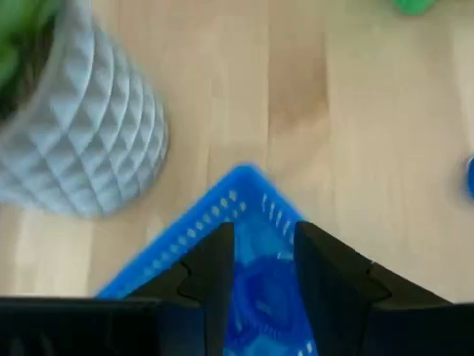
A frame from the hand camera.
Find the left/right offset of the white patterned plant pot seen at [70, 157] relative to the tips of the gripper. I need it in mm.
Left: 100 mm.
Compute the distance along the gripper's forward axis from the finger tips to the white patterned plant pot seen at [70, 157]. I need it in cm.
6.8 cm.
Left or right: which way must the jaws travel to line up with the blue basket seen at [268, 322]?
Right.
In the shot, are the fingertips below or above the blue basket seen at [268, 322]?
Above.
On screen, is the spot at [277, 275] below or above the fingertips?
Below.
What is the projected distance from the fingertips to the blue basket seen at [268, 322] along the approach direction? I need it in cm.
6.9 cm.
